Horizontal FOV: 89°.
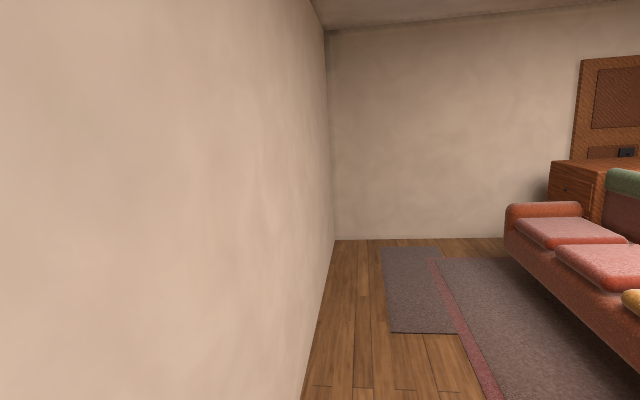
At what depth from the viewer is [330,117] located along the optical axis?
419.8cm

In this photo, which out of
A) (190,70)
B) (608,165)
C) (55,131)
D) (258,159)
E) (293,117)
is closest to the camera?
(55,131)

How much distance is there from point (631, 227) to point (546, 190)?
1.498 metres

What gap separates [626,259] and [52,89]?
306.8 centimetres

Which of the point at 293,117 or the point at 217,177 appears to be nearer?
the point at 217,177

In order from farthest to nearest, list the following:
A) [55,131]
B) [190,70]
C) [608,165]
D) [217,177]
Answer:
[608,165]
[217,177]
[190,70]
[55,131]

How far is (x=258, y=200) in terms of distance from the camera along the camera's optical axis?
1344 millimetres

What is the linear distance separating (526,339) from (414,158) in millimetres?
2415

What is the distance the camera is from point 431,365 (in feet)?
7.201

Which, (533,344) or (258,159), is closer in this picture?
(258,159)

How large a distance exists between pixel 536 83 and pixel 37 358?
4.726m

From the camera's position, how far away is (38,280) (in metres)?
0.435

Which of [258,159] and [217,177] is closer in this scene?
[217,177]

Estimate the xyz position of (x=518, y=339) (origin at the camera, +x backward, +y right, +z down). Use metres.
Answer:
(-2.355, 1.433, 1.007)

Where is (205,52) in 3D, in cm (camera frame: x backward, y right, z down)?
(-92.5, -32.5, -41.8)

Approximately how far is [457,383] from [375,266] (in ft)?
5.661

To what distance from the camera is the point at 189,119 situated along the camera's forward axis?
82.8 cm

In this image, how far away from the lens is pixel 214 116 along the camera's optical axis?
0.968m

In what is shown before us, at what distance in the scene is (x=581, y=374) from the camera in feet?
6.610

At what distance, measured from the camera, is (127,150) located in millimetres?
606

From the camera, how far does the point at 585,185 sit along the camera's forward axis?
305.4 cm

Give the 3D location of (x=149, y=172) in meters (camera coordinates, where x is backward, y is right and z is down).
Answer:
(-0.667, -0.348, -0.056)

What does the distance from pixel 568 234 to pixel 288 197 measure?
2405mm
